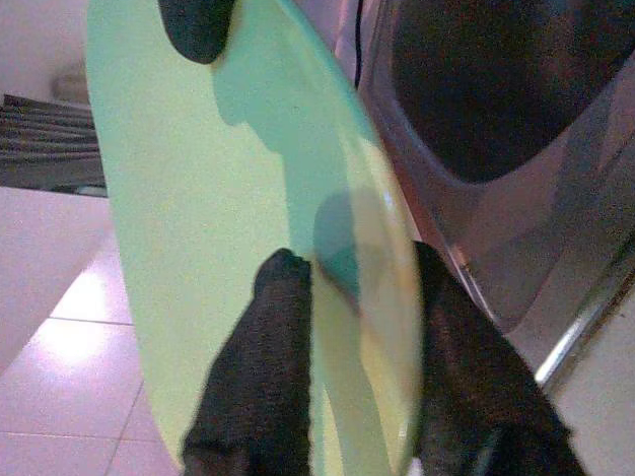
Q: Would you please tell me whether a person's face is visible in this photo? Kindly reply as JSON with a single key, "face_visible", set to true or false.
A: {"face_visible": false}
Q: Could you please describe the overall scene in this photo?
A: Dark gripper fingers are holding the edge of a smooth, pale green and yellowish round object that looks like a plate. To its right is a shiny metallic surface with a large dark area, and shiny pale tiles are visible at the lower left. The picture is somewhat blurry and grainy.
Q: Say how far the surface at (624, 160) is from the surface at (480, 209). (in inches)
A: 3.2 in
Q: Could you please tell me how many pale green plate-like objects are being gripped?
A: There is one pale green plate-like object being gripped.
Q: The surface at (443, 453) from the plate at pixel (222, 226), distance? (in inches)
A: 4.2 in
